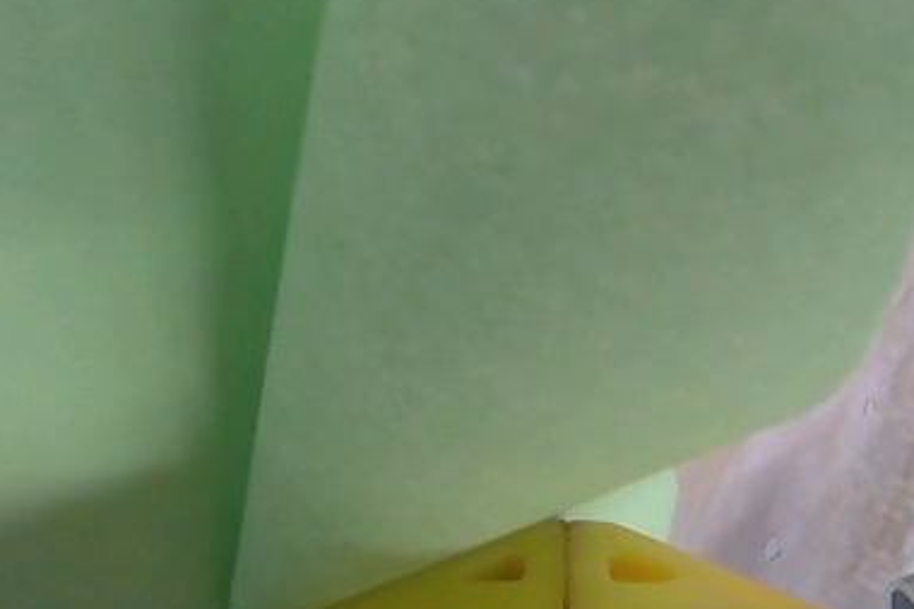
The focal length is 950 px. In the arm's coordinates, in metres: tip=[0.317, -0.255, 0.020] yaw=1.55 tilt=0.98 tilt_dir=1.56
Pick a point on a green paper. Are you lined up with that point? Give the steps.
Green paper: pixel (626, 136)
Going straight down, the gripper lands at: (515, 541)
Error right in the image: about -0.004 m
Error up in the image: about 0.048 m
Image right, in the arm's axes = (cos(yaw), sin(yaw)) = (cos(1.55), sin(1.55)) = (0.021, 1.000)
Image up, in the arm's axes = (-sin(yaw), cos(yaw)) = (-1.000, 0.021)
Move = error right * image right + error up * image up = -0.004 * (0.021, 1.000) + 0.048 * (-1.000, 0.021) = (-0.048, -0.003) m
Goal = tip + move = (0.317, -0.255) + (-0.048, -0.003) = (0.269, -0.258) m
Distance to move = sqrt((-0.048)^2 + (-0.003)^2) = 0.048 m
Lined up (within 0.02 m)? 0.048 >= 0.02, so no
